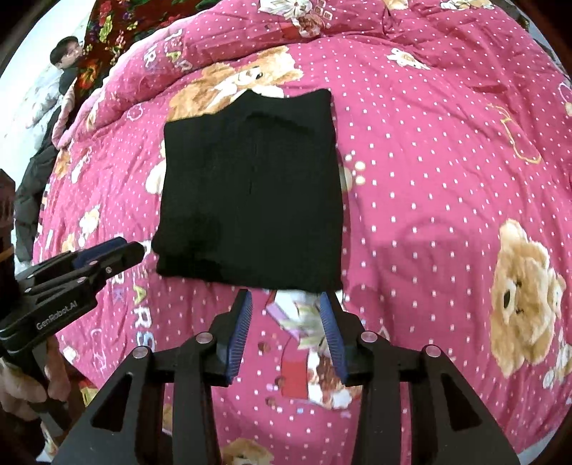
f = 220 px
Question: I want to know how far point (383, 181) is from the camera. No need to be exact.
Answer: 7 inches

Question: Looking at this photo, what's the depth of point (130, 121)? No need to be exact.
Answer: 14 inches

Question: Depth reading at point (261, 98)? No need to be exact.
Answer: 9 inches

